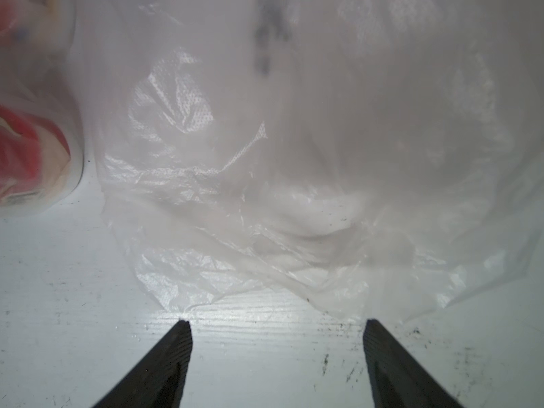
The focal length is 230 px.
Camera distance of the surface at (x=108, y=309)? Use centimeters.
19.9
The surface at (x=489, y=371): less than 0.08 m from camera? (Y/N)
N
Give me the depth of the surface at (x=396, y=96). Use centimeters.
14.5
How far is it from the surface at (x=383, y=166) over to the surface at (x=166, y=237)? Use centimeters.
16.7
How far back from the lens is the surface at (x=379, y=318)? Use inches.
6.6
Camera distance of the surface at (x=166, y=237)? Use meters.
0.182
